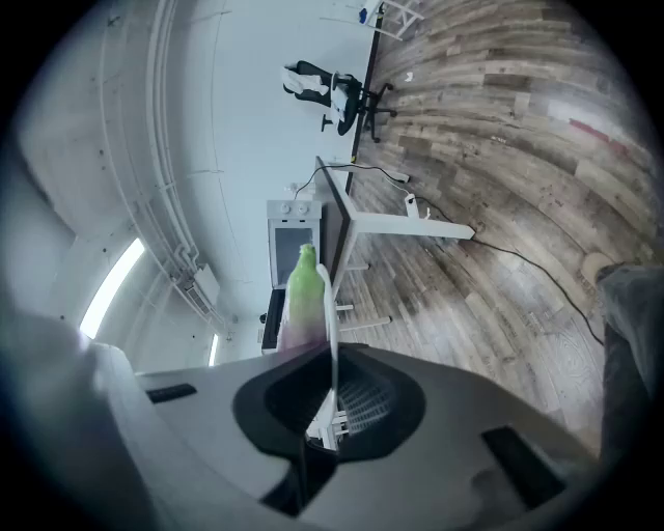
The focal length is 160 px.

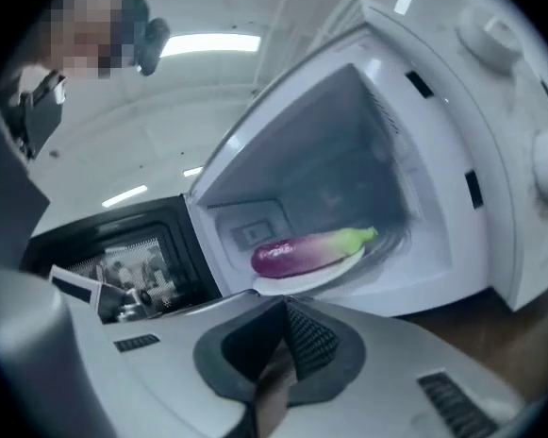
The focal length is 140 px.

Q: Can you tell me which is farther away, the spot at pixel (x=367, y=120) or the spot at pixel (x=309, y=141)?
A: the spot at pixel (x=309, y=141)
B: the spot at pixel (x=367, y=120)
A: A
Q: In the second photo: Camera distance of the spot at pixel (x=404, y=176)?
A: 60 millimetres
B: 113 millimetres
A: B
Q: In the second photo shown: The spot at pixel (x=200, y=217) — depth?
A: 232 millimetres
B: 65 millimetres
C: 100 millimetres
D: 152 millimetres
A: A
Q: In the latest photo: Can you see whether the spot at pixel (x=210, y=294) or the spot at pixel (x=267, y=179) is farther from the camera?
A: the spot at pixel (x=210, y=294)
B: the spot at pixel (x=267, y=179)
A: B
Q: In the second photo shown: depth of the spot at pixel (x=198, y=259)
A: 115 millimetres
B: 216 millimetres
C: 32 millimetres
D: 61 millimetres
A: B
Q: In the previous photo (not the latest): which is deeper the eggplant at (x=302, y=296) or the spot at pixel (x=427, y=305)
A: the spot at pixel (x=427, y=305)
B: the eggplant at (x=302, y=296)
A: A
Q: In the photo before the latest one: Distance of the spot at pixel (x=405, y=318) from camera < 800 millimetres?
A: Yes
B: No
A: B
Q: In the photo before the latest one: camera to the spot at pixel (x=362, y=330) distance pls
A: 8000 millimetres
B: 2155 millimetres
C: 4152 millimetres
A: B
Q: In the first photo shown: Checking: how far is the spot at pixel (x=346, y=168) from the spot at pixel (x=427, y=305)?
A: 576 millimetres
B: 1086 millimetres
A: B
